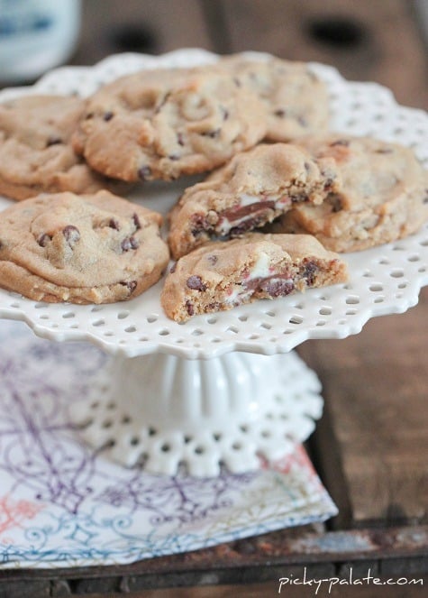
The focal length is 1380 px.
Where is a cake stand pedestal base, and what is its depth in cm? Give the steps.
Pixel: (200, 411)
Opposite edges: (72, 418), (321, 404)
Apparent size = sqrt((321 - 72)^2 + (418 - 404)^2) = 249 px
True size: about 12.3 cm
Distance = focal length * true size / apparent size = 1380 * 12.3 / 249 = 68.2 cm
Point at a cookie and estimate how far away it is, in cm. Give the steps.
Pixel: (168, 124)
Opposite edges: (73, 138), (262, 109)
Apparent size = sqrt((262 - 73)^2 + (138 - 109)^2) = 191 px
True size: about 8.6 cm
Distance = focal length * true size / apparent size = 1380 * 8.6 / 191 = 62.1 cm
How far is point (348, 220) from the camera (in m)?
0.593
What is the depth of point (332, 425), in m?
0.692
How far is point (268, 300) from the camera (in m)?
0.575
